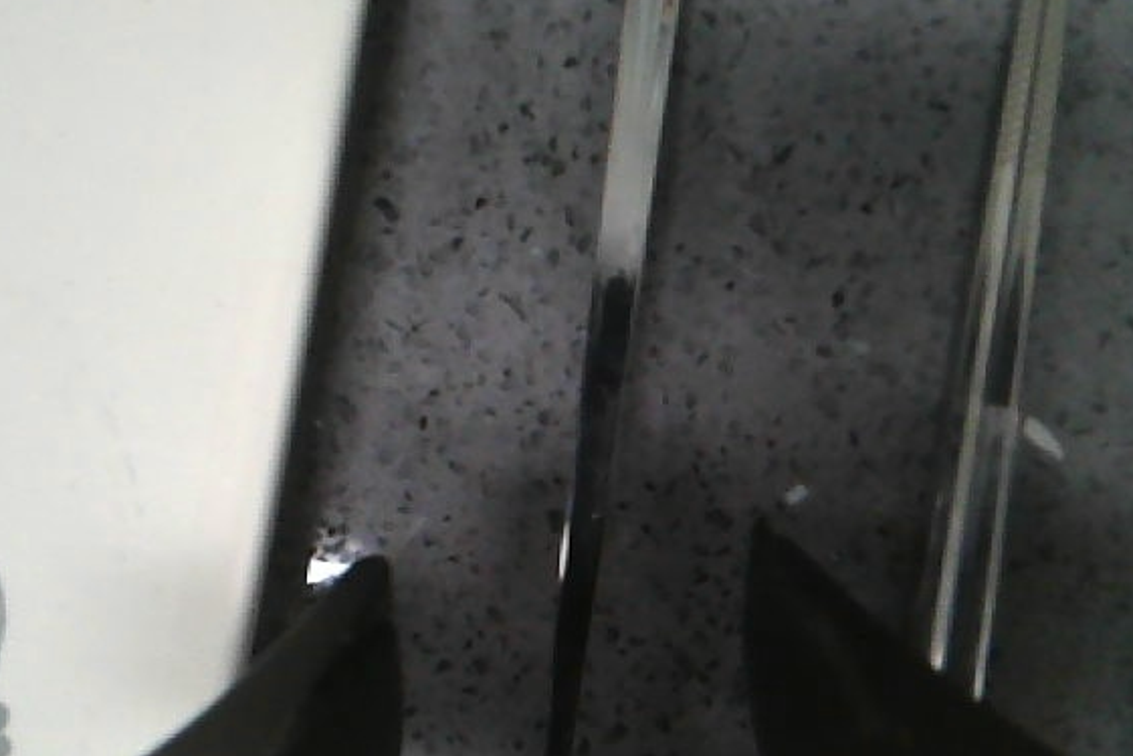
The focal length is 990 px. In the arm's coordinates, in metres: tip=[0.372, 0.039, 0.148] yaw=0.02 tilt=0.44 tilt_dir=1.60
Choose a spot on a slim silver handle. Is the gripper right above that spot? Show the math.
Slim silver handle: at (610, 352)
Spot straight below the gripper: (578, 577)
Offset right in the image ≈ 0.007 m
Offset up in the image ≈ 0.034 m
Image right, in the arm's axes = (cos(yaw), sin(yaw)) = (cos(0.02), sin(0.02)) = (1.000, 0.020)
Image up, in the arm's axes = (-sin(yaw), cos(yaw)) = (-0.020, 1.000)
Move = offset right * image right + offset up * image up = 0.007 * (1.000, 0.020) + 0.034 * (-0.020, 1.000) = (0.006, 0.034) m
Target = tip + move = (0.372, 0.039) + (0.006, 0.034) = (0.378, 0.073) m
Length of the move = sqrt(0.006^2 + 0.034^2) = 0.035 m
Lined up (within 0.02 m)? 0.035 >= 0.02, so no
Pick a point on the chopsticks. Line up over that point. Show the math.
Chopsticks: at (994, 334)
Spot straight below the gripper: (578, 577)
Offset right in the image ≈ 0.064 m
Offset up in the image ≈ 0.036 m
Image right, in the arm's axes = (cos(yaw), sin(yaw)) = (cos(0.02), sin(0.02)) = (1.000, 0.020)
Image up, in the arm's axes = (-sin(yaw), cos(yaw)) = (-0.020, 1.000)
Move = offset right * image right + offset up * image up = 0.064 * (1.000, 0.020) + 0.036 * (-0.020, 1.000) = (0.063, 0.037) m
Target = tip + move = (0.372, 0.039) + (0.063, 0.037) = (0.435, 0.076) m
Length of the move = sqrt(0.063^2 + 0.037^2) = 0.073 m
Lined up already (within 0.02 m)? 0.073 >= 0.02, so no
